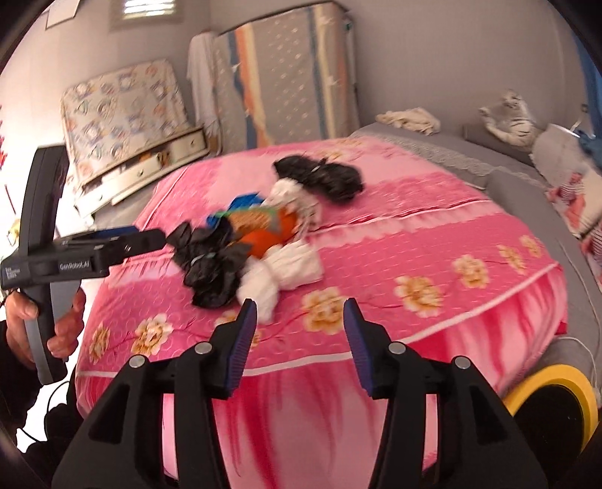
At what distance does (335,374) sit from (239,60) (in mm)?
2730

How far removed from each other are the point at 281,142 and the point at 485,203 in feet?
7.11

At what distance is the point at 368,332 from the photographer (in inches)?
3.40

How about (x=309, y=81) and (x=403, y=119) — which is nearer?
(x=403, y=119)

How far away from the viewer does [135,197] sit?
205.6 cm

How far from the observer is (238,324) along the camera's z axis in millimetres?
93

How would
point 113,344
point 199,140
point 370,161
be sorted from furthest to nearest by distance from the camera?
point 199,140, point 370,161, point 113,344

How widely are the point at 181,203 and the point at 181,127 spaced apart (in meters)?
2.85

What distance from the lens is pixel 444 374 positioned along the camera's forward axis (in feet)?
0.20

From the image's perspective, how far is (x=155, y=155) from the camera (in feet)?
7.24

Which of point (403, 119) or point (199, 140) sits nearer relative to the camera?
point (403, 119)

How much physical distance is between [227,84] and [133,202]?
167.7 centimetres

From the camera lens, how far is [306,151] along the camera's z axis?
59.0 centimetres

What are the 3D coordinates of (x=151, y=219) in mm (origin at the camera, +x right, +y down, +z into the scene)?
(-284, -47, 370)

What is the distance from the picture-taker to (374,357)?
72 millimetres

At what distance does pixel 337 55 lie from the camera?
1422mm

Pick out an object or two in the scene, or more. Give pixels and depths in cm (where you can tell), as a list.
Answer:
- yellow-rimmed bin [557, 398]
- white bag [286, 272]: 19.6 cm
- black bag [210, 260]: 20.7 cm

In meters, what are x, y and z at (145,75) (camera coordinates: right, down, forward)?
(-1.862, -2.037, 1.716)
